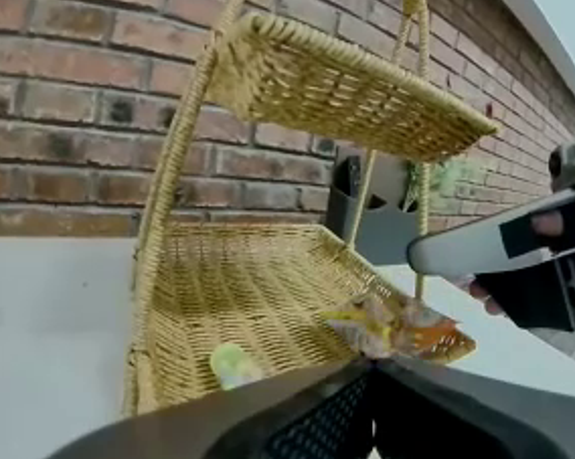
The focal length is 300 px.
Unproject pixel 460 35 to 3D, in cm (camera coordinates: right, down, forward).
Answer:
(43.0, -52.0, 62.6)

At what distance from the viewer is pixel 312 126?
0.144 meters

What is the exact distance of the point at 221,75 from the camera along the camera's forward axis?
147mm

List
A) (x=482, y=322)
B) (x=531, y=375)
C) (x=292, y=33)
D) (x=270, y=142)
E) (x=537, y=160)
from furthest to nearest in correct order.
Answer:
(x=537, y=160)
(x=270, y=142)
(x=482, y=322)
(x=531, y=375)
(x=292, y=33)

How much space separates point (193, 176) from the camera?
52.0cm

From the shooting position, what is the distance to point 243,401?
75 mm

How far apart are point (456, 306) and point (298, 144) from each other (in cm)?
40.1

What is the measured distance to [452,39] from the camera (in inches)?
24.52

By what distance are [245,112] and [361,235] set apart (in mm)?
323

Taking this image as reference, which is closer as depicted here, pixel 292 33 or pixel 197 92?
pixel 292 33

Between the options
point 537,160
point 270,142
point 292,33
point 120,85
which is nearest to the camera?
point 292,33

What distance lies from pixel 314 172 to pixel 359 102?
1.624 feet

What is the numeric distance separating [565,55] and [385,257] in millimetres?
1049

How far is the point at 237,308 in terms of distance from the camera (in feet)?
0.905

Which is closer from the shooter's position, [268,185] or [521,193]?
[268,185]

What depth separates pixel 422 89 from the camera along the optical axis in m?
0.119

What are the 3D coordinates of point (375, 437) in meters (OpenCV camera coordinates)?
(0.028, 0.077, 0.097)

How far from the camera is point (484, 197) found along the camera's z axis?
95.1 cm

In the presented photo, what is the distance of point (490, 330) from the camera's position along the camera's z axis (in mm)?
313

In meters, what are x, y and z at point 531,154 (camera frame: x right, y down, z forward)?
(1.039, -0.326, 1.023)

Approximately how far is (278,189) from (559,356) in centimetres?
53.2

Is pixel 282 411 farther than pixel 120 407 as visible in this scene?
No

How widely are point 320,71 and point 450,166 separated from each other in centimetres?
44.0
